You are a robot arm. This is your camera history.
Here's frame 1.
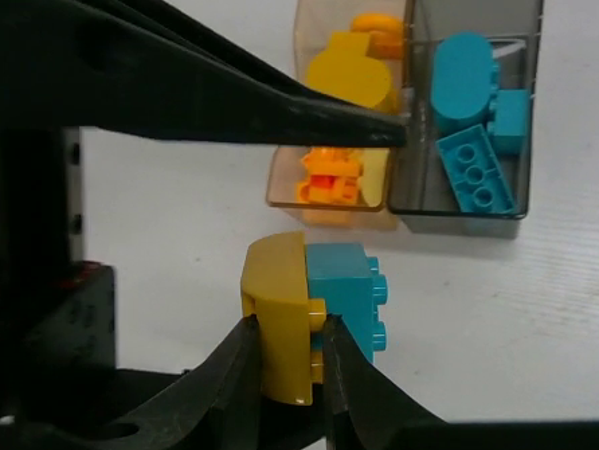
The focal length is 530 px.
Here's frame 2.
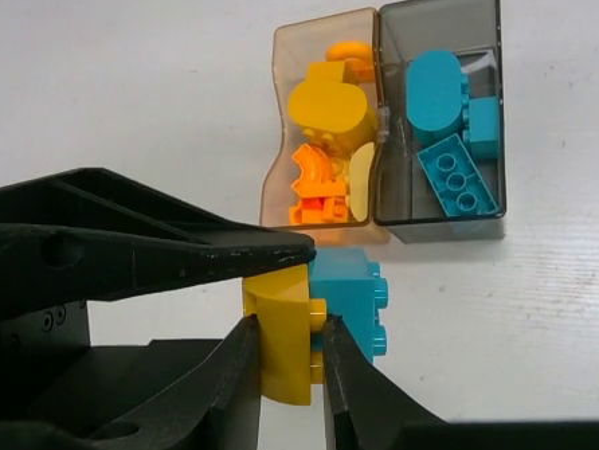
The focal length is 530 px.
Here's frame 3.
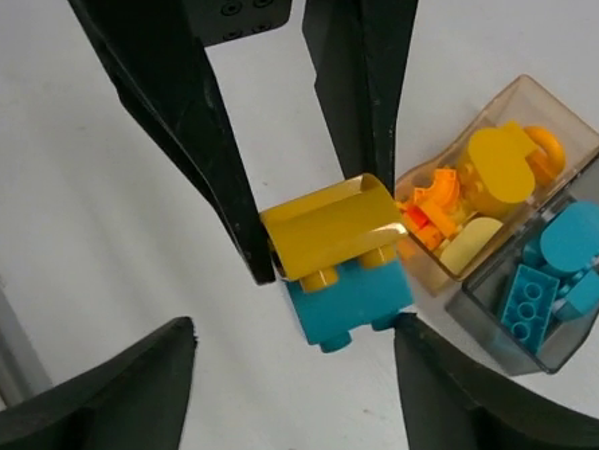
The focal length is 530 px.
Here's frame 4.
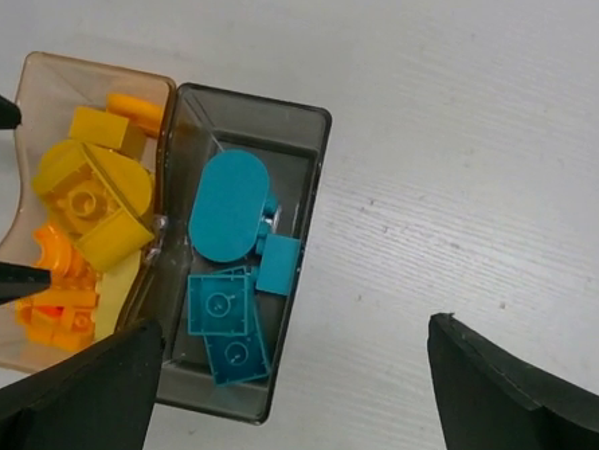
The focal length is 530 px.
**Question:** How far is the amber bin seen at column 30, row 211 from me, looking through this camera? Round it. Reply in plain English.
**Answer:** The distance from the camera to the amber bin seen at column 30, row 211 comes out to 12 inches.

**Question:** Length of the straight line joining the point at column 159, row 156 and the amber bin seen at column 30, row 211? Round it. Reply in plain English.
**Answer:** The real-world distance between the point at column 159, row 156 and the amber bin seen at column 30, row 211 is approximately 3 inches.

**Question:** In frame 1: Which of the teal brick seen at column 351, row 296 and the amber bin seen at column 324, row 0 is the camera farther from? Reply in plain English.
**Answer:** When the teal brick seen at column 351, row 296 and the amber bin seen at column 324, row 0 are compared by camera distance, the farther is the amber bin.

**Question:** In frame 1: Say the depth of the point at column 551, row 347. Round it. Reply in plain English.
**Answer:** The scene depth at the point at column 551, row 347 is 13 inches.

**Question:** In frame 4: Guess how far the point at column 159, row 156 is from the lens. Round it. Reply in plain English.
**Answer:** The z-distance from the camera to the point at column 159, row 156 is 11 inches.

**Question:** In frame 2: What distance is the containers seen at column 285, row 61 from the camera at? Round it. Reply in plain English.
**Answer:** Measured from the camera, the containers seen at column 285, row 61 are 16 inches away.

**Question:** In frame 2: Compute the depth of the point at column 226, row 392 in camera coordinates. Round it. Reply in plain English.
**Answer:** The camera sees the point at column 226, row 392 at a depth of 4 inches.

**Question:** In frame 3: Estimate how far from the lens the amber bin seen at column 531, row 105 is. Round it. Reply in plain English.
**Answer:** The camera is separated from the amber bin seen at column 531, row 105 by 16 inches.

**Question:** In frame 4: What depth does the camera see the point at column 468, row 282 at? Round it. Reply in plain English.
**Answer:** The picture puts the point at column 468, row 282 at a depth of 13 inches.

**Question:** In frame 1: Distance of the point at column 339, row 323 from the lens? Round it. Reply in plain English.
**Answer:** Along the camera's viewing axis, the point at column 339, row 323 is 5 inches out.

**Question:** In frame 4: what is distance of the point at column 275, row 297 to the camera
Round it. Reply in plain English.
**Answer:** The point at column 275, row 297 lies at roughly 13 inches from the camera.

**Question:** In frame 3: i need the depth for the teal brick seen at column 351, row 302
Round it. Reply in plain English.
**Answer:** The range from the camera to the teal brick seen at column 351, row 302 is 5 inches.

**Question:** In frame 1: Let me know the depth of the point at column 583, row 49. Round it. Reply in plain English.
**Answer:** The z-distance from the camera to the point at column 583, row 49 is 14 inches.

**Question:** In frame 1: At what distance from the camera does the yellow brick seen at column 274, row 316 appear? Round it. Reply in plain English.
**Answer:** The distance from the camera to the yellow brick seen at column 274, row 316 is 5 inches.

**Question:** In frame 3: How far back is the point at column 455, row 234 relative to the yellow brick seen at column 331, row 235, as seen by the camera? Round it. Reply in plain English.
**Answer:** Behind the yellow brick seen at column 331, row 235, at a greater camera distance, sits the point at column 455, row 234, by 10 inches.

